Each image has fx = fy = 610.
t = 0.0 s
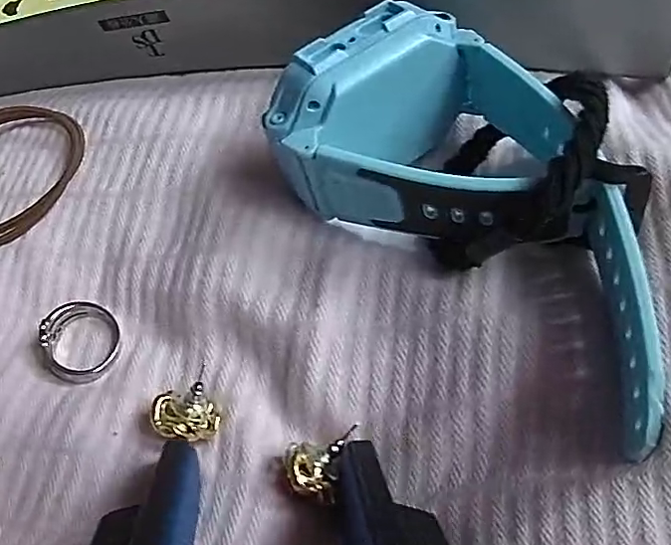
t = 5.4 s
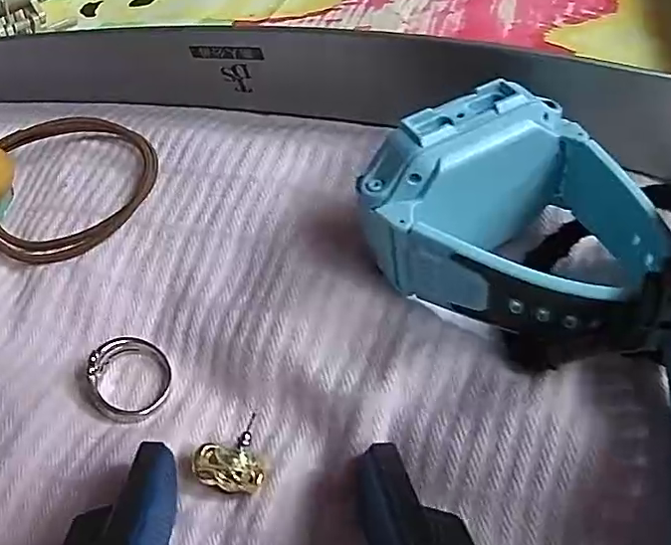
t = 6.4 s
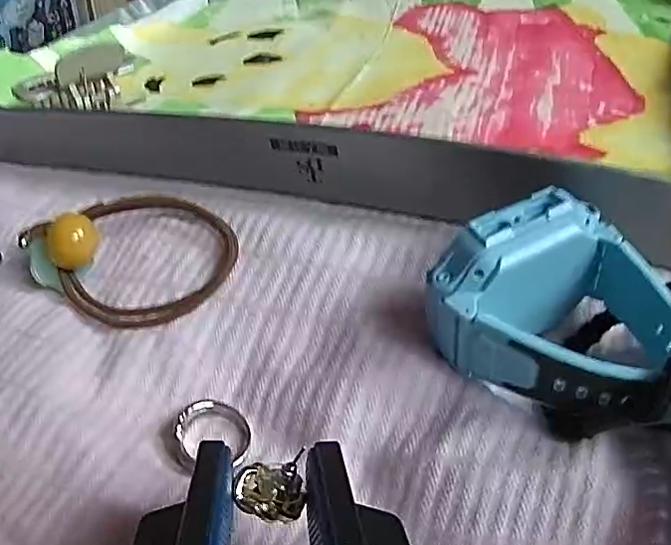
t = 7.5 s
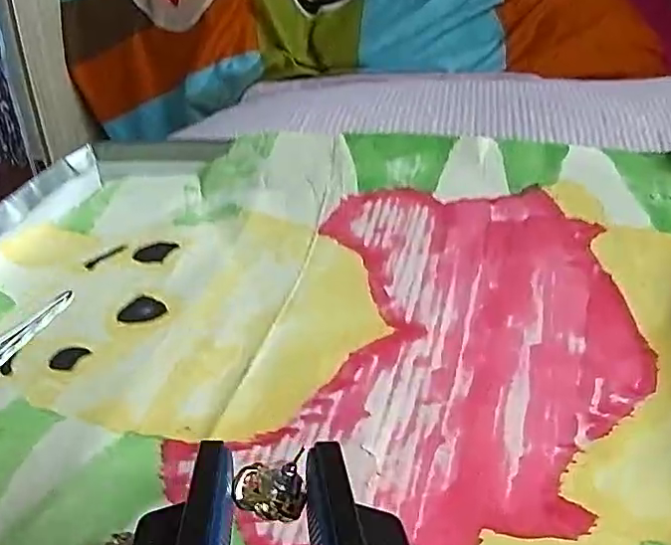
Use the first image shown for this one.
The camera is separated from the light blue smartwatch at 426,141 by 0.15 m.
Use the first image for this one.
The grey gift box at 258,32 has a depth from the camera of 0.17 m.
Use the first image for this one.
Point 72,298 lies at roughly 0.14 m from the camera.
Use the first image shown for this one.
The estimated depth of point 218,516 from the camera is 0.10 m.
